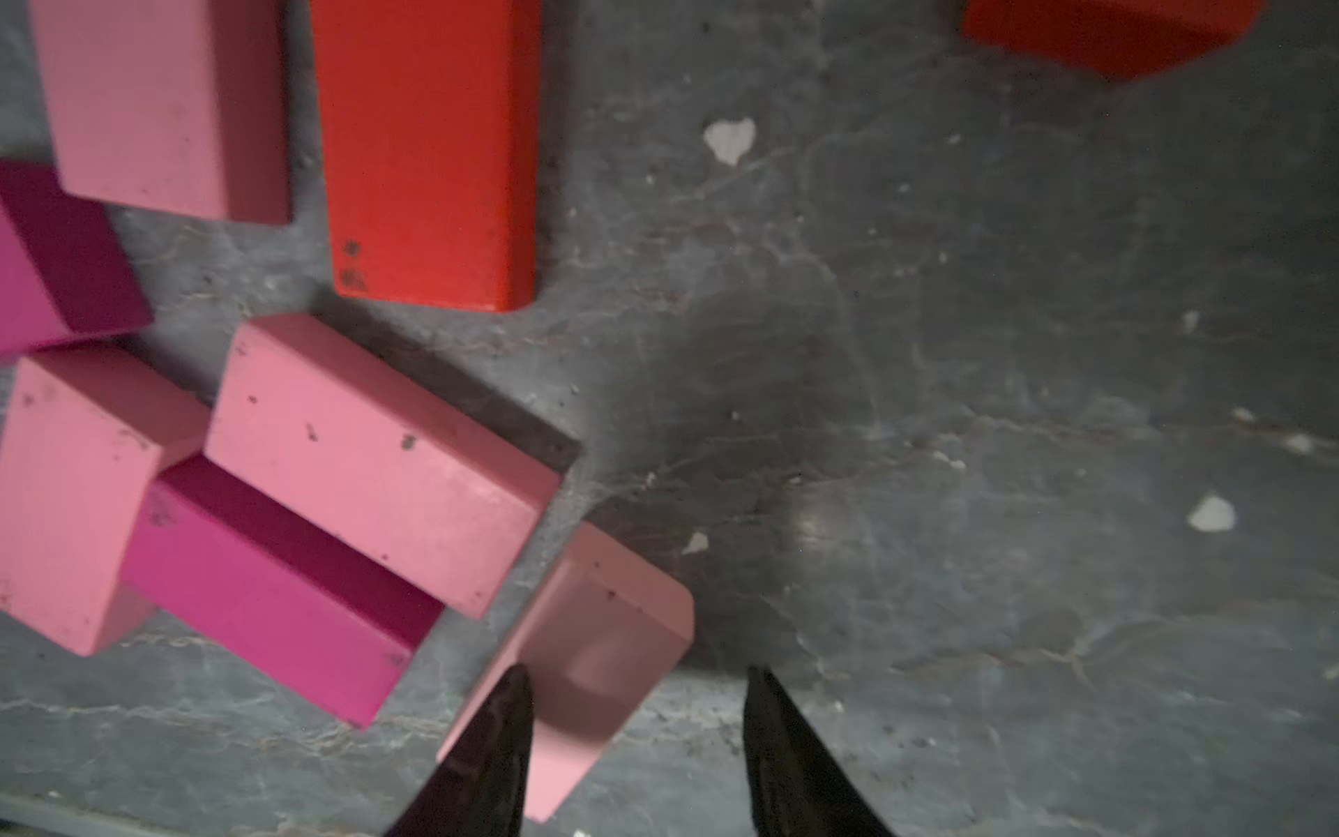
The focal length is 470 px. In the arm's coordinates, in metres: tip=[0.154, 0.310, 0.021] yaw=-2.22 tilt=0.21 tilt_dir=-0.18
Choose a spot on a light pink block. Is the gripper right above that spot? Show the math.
Light pink block: pixel (609, 637)
Going straight down, the gripper lands at: (649, 676)
Offset right in the image ≈ -0.008 m
Offset up in the image ≈ 0.008 m
Image right, in the arm's axes = (cos(yaw), sin(yaw)) = (cos(-2.22), sin(-2.22)) = (-0.605, -0.797)
Image up, in the arm's axes = (-sin(yaw), cos(yaw)) = (0.797, -0.605)
Move = offset right * image right + offset up * image up = -0.008 * (-0.605, -0.797) + 0.008 * (0.797, -0.605) = (0.011, 0.002) m
New position = tip + move = (0.154, 0.310) + (0.011, 0.002) = (0.165, 0.312) m
Distance to move = sqrt(0.011^2 + 0.002^2) = 0.011 m
Lined up (within 0.02 m)? 0.011 < 0.02, so yes
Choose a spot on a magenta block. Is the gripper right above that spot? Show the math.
Magenta block: pixel (276, 593)
Going straight down, the gripper lands at: (649, 676)
Offset right in the image ≈ -0.080 m
Offset up in the image ≈ 0.013 m
Image right, in the arm's axes = (cos(yaw), sin(yaw)) = (cos(-2.22), sin(-2.22)) = (-0.605, -0.797)
Image up, in the arm's axes = (-sin(yaw), cos(yaw)) = (0.797, -0.605)
Move = offset right * image right + offset up * image up = -0.080 * (-0.605, -0.797) + 0.013 * (0.797, -0.605) = (0.059, 0.056) m
New position = tip + move = (0.154, 0.310) + (0.059, 0.056) = (0.213, 0.366) m
Distance to move = sqrt(0.059^2 + 0.056^2) = 0.081 m
Lined up (within 0.02 m)? 0.081 >= 0.02, so no
